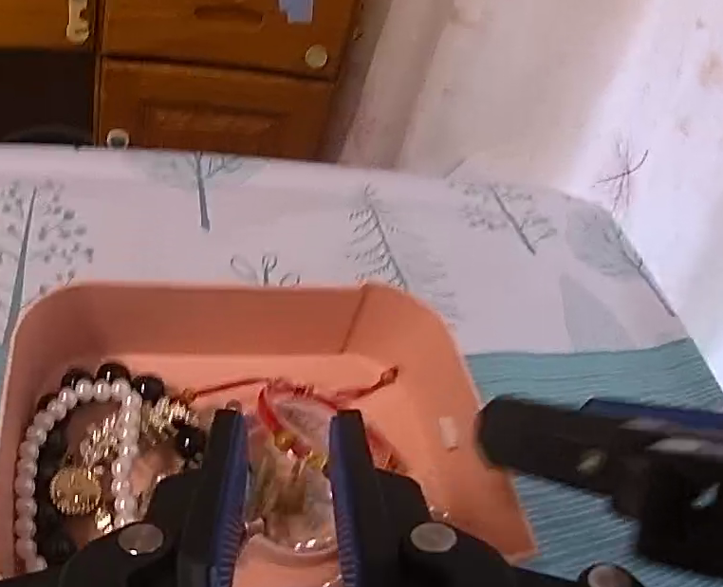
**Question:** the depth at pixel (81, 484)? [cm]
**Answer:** 18.5 centimeters

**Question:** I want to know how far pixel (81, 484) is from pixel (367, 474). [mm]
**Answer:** 138 millimeters

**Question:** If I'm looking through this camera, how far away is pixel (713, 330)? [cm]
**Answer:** 37.0 centimeters

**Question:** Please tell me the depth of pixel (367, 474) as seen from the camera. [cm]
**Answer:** 9.8 centimeters

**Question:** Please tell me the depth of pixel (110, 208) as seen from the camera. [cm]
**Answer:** 31.5 centimeters

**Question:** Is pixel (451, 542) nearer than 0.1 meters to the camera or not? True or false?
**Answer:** true

